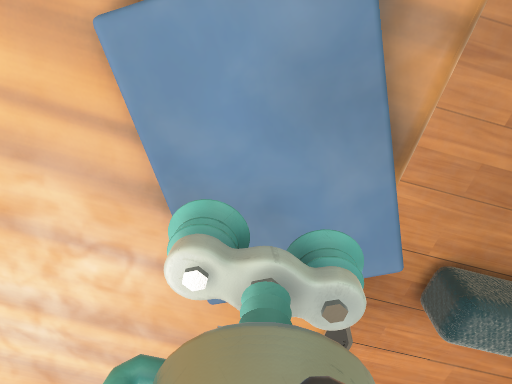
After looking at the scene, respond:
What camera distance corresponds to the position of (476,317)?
3.221 feet

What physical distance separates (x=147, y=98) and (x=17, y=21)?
77 mm

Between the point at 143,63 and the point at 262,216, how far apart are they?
0.101 m

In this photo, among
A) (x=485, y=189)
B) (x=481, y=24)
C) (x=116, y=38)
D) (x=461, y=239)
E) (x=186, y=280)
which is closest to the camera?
(x=186, y=280)

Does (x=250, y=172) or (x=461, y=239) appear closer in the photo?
(x=250, y=172)

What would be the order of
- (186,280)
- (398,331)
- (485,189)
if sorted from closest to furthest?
(186,280) → (485,189) → (398,331)

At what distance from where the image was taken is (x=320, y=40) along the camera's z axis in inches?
5.87

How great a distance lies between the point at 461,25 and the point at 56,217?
0.256 m

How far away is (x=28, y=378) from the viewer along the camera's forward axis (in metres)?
0.281

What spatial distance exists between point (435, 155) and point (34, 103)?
3.505ft

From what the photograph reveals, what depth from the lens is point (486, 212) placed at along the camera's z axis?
1077mm

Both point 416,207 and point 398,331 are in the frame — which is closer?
point 416,207

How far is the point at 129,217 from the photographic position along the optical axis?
0.210 meters

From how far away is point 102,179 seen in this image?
0.653 ft

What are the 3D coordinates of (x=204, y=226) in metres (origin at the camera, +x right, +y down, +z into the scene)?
(-0.018, 0.012, 0.112)

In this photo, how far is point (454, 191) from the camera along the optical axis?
1050 millimetres

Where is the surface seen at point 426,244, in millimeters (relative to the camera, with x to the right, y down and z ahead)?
(598, 184, 1137)

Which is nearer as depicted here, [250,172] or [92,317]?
[250,172]

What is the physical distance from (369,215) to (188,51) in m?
0.130

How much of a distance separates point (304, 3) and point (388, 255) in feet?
0.476

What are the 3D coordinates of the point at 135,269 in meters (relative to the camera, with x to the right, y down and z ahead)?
(-0.084, 0.054, 0.227)

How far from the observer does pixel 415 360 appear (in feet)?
4.511

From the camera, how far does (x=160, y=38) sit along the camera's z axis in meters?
0.151
